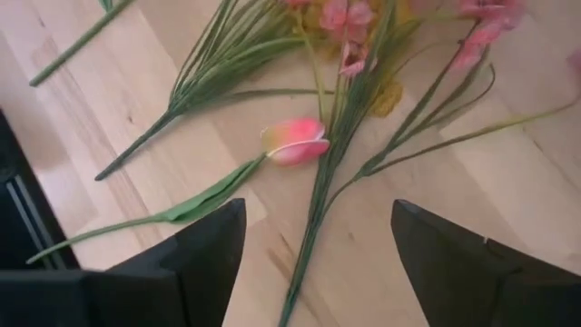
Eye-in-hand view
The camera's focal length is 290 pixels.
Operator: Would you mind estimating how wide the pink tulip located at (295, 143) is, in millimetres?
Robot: 30 millimeters wide.
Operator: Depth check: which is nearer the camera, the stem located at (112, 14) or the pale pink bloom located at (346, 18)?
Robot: the pale pink bloom
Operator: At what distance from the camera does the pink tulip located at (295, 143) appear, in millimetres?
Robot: It's 199 millimeters away.
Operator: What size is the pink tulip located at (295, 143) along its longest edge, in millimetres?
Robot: Maybe 43 millimeters.
